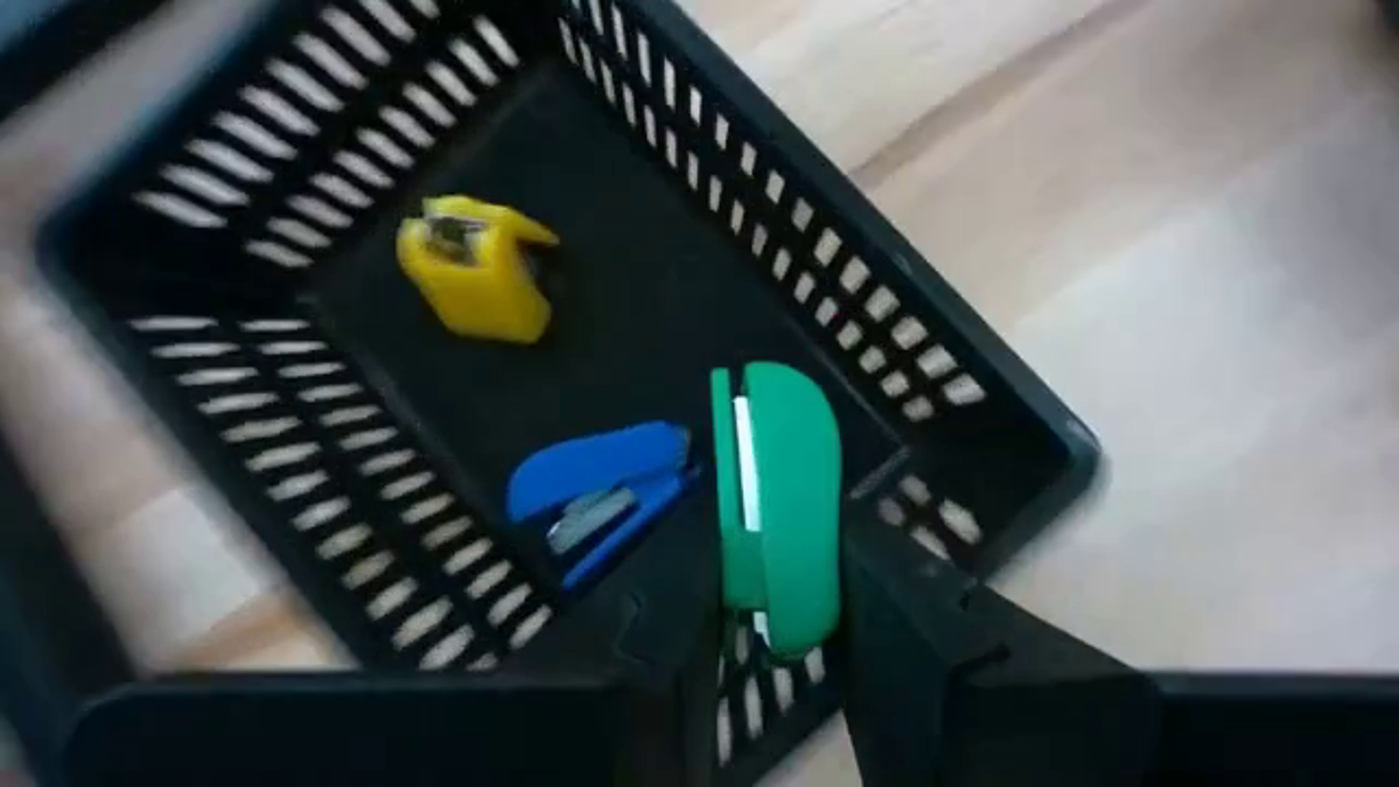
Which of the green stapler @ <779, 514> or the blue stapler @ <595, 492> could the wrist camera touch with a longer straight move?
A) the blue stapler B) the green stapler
A)
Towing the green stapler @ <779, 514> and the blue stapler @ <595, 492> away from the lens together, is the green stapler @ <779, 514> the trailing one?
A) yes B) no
A)
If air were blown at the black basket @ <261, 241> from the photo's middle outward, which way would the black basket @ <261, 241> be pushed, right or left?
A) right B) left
B)
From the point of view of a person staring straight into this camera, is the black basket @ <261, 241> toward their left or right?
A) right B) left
A)
